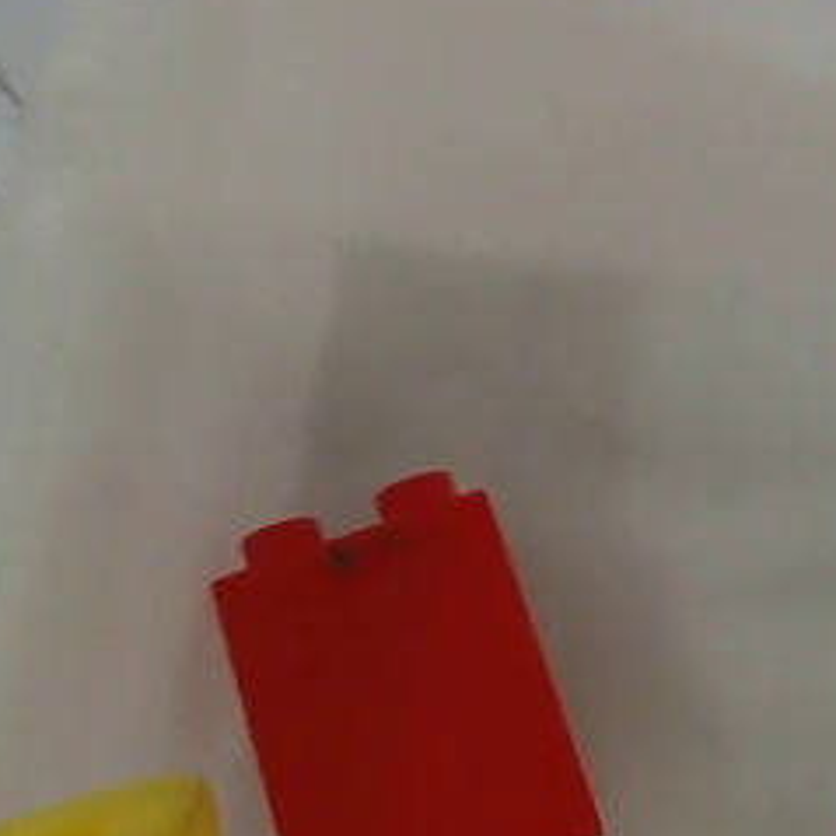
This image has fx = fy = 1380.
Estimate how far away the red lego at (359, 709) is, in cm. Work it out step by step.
True size ~ 3.1 cm
Opposite edges: (256, 745), (540, 648)
Size in pixels = sqrt((540 - 256)**2 + (745 - 648)**2) = 300 px
Distance from the camera = focal length * true size / size in pixels = 1380 * 3.1 / 300 = 14.3 cm
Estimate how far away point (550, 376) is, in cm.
18.7
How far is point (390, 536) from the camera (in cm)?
14.9
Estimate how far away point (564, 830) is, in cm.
13.8
